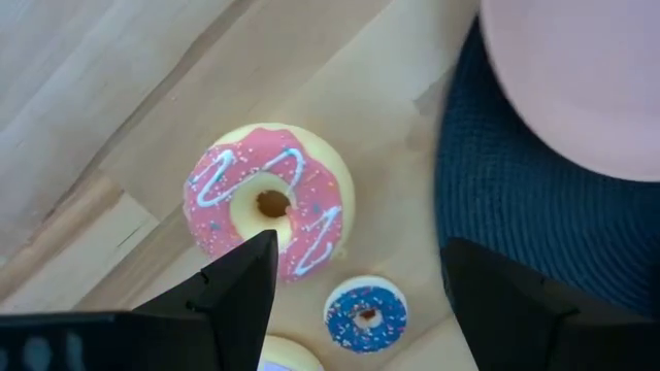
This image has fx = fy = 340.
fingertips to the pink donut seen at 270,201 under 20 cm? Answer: Yes.
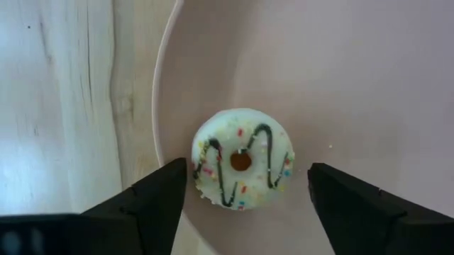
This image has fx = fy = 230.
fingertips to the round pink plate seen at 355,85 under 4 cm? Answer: No.
